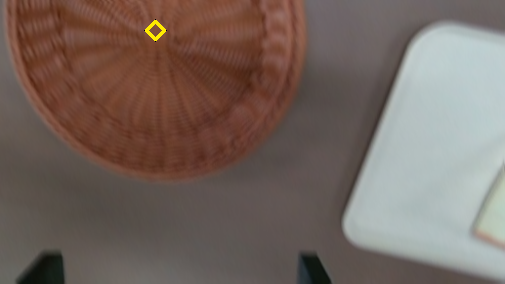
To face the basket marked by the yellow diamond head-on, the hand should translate five centimetres left and twelve centimetres up.
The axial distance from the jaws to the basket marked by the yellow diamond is twenty-eight centimetres.
